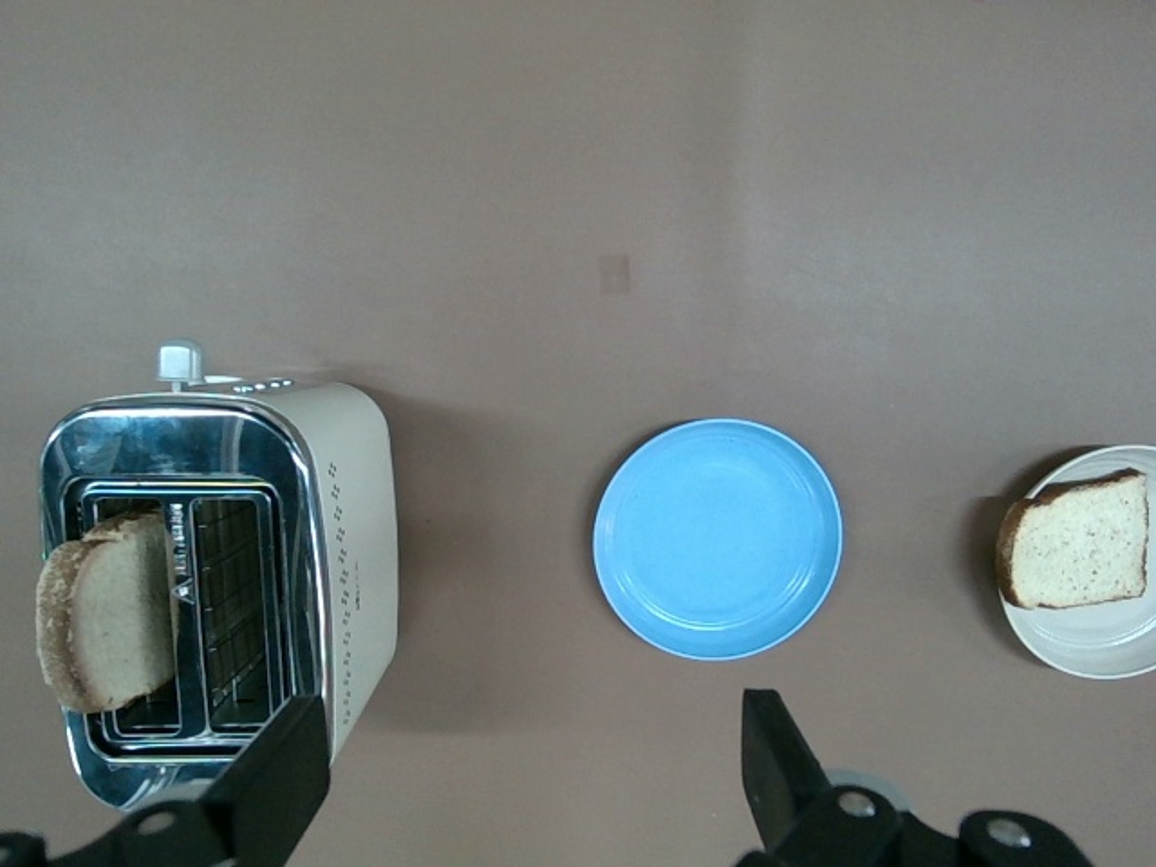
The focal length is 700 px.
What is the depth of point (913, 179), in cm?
53.9
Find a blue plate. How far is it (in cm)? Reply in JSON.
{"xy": [716, 524], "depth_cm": 56.8}
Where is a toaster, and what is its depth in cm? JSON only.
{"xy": [266, 474], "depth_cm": 37.7}
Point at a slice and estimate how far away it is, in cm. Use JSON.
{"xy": [1073, 542], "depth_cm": 55.0}
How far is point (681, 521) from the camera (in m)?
0.57
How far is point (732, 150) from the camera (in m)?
0.53
